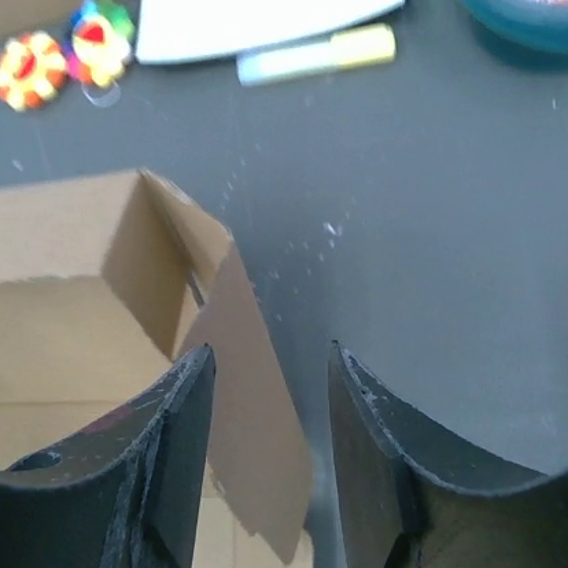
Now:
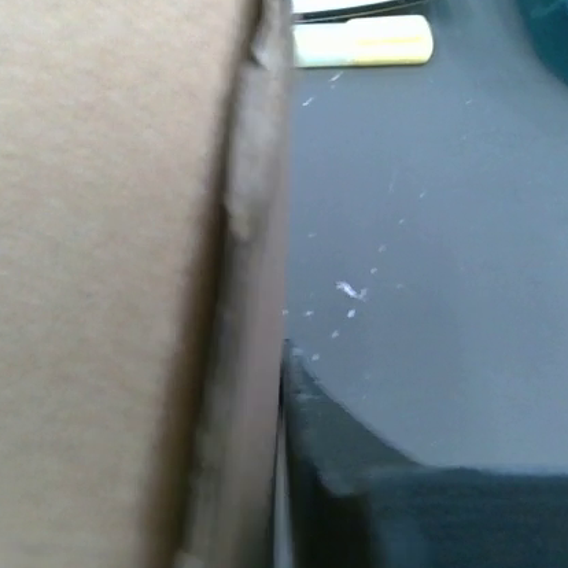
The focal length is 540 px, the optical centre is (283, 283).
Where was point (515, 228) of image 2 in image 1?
[446, 178]
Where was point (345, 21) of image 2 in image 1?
[330, 38]
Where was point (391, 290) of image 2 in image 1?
[358, 227]
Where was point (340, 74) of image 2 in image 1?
[332, 76]
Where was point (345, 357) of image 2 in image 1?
[327, 271]
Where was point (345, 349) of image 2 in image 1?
[327, 266]
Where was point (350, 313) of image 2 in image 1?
[332, 244]
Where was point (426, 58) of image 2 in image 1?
[392, 57]
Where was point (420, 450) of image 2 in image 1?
[370, 324]
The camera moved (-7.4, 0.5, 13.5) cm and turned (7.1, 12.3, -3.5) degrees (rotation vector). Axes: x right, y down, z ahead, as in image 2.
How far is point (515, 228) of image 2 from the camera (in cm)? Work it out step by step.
Same point in image 1: (446, 178)
Lens distortion: small
Without the rotation = (446, 178) rotated by (-7.1, -12.3, 3.5) degrees = (328, 255)
Parallax in x = 328 - 515 = -187 px
Pixels from centre = 328 - 283 = 45 px
Depth = (focal length * move right - pixels from centre * move ahead) / parallax = (540 * (-7.4) - 45 * 13.5) / (-187) = (-3996 - 607.5) / (-187) = -4603.5 / (-187) = 24.6 cm
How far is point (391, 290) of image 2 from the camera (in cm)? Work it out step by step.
Same point in image 1: (358, 227)
Lens distortion: small
Without the rotation = (358, 227) rotated by (-7.1, -12.3, 3.5) degrees = (243, 296)
Parallax in x = 243 - 391 = -148 px
Pixels from centre = 243 - 283 = -40 px
Depth = (focal length * move right - pixels from centre * move ahead) / parallax = (540 * (-7.4) - (-40) * 13.5) / (-148) = (-3996 - (-540)) / (-148) = -3456 / (-148) = 23.4 cm
